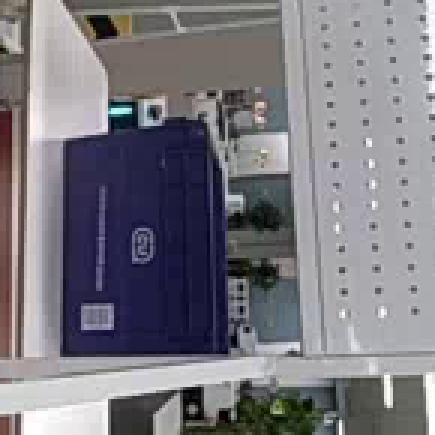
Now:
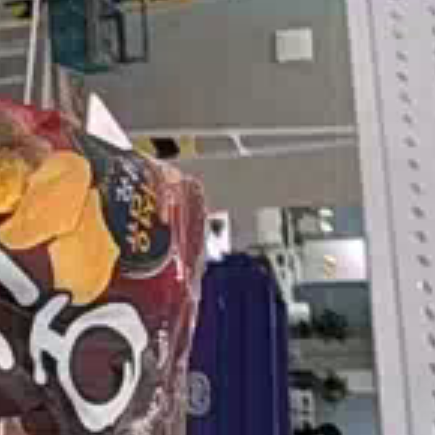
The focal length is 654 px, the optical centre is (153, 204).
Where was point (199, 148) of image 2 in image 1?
[137, 27]
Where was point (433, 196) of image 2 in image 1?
[338, 19]
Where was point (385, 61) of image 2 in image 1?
out of view
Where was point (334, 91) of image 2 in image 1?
out of view
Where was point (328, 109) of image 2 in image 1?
out of view
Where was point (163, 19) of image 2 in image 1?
out of view
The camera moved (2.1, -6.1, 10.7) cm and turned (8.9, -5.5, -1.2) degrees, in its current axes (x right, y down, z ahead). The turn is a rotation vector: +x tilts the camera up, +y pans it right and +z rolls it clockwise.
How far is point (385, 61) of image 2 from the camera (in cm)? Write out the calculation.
Match in image 1: out of view, so can't triangulate
Depth by eye ≈ 44.8 cm
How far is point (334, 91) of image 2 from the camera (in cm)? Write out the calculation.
Match in image 1: out of view, so can't triangulate
Depth by eye ≈ 223.2 cm
